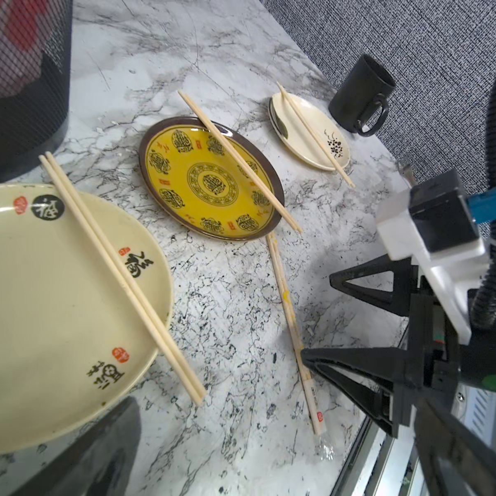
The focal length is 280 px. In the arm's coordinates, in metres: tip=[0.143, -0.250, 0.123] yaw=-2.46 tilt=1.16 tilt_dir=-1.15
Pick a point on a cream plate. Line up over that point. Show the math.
Cream plate: pixel (11, 343)
Going straight down, the gripper lands at: (184, 435)
Gap right in the image ≈ -0.103 m
Gap up in the image ≈ 0.036 m
Image right, in the arm's axes = (cos(yaw), sin(yaw)) = (cos(-2.46), sin(-2.46)) = (-0.777, -0.630)
Image up, in the arm's axes = (-sin(yaw), cos(yaw)) = (0.630, -0.777)
Move = gap right · image right + gap up · image up = -0.103 · (-0.777, -0.630) + 0.036 · (0.630, -0.777) = (0.103, 0.037) m
Goal = tip + move = (0.143, -0.250) + (0.103, 0.037) = (0.246, -0.213) m
Length of the move = √(0.103² + 0.037²) = 0.109 m
Lined up to begin with (within 0.02 m)? 0.109 ≥ 0.02, so no
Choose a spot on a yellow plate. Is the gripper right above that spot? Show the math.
Yellow plate: pixel (199, 184)
Going straight down, the gripper lands at: (184, 435)
Gap right in the image ≈ -0.023 m (measured in the arm's xy plane; from this camera angle, the point appears right of the landing spot)
Gap up in the image ≈ 0.196 m
Image right, in the arm's axes = (cos(yaw), sin(yaw)) = (cos(-2.46), sin(-2.46)) = (-0.777, -0.630)
Image up, in the arm's axes = (-sin(yaw), cos(yaw)) = (0.630, -0.777)
Move = gap right · image right + gap up · image up = -0.023 · (-0.777, -0.630) + 0.196 · (0.630, -0.777) = (0.141, -0.138) m
Goal = tip + move = (0.143, -0.250) + (0.141, -0.138) = (0.284, -0.388) m
Length of the move = √(0.141² + (-0.138)²) = 0.197 m
Lined up (within 0.02 m)? 0.197 ≥ 0.02, so no
